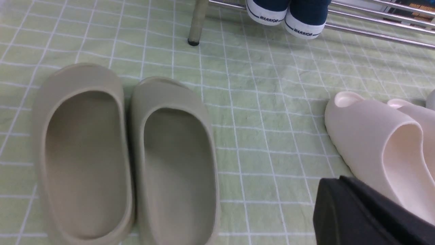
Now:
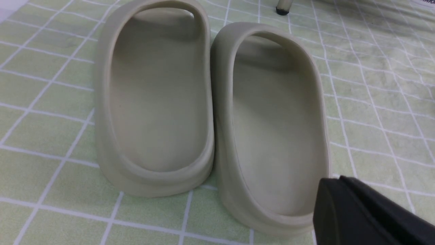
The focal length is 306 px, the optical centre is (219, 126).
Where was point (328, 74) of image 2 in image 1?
[230, 105]
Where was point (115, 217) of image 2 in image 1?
out of view
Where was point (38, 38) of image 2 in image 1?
out of view
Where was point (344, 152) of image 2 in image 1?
[236, 179]
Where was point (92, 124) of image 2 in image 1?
[37, 197]
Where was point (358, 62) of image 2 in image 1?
[255, 87]
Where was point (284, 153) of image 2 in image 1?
[187, 197]
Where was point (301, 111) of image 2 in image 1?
[201, 157]
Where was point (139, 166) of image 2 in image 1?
[78, 237]
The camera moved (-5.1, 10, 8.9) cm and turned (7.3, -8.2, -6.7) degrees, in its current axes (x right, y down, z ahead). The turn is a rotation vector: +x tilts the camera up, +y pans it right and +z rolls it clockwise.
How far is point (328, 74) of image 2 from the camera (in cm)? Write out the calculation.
Match in image 1: (230, 105)
Lens distortion: small
Without the rotation = (230, 105) rotated by (-7.3, 8.2, 6.7) degrees = (274, 148)
Parallax in y = 148 − 74 = 74 px
Pixels from centre = 148 − 126 = 22 px
Depth = (focal length × move down − pixels from centre × move ahead) ÷ parallax = (306 × 10 − 22 × 8.9) ÷ 74 = (3060 − 195.8) ÷ 74 = 2864.2 ÷ 74 = 38.7 cm
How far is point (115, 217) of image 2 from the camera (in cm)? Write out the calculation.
Match in image 1: out of view, so can't triangulate
Depth ≈ 20.6 cm
